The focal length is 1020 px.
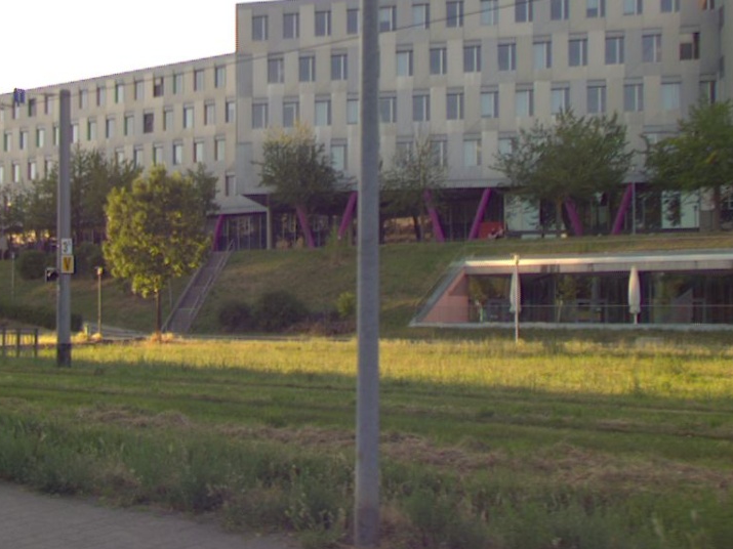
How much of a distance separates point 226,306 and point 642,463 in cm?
5848

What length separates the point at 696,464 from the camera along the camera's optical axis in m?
8.35

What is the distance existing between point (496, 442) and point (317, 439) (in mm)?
1624

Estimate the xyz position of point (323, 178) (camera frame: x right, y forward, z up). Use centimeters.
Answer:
(-355, 8014, 722)

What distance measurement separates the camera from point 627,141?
83.8 m

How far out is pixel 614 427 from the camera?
36.9 ft

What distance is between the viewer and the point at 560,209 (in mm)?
73724

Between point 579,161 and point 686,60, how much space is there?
58.0ft

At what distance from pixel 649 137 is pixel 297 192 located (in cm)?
2758

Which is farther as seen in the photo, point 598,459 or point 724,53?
point 724,53

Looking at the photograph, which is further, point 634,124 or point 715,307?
point 634,124

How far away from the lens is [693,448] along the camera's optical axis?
9383 millimetres

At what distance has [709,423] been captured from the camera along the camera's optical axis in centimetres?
1124

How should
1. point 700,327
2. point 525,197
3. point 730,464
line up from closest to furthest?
point 730,464, point 700,327, point 525,197

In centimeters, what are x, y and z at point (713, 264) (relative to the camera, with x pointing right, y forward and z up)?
(1935, 6238, 54)

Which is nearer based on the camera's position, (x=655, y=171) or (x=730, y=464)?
(x=730, y=464)

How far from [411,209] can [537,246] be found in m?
13.2

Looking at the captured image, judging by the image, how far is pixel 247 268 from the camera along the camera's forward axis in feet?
253

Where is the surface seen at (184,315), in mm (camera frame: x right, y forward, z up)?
(-12753, 70098, -2846)

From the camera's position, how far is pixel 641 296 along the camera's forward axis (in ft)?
198

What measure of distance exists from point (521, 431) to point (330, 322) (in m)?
53.0

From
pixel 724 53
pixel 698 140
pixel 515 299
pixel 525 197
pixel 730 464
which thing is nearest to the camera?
pixel 730 464

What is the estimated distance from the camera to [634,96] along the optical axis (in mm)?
84325
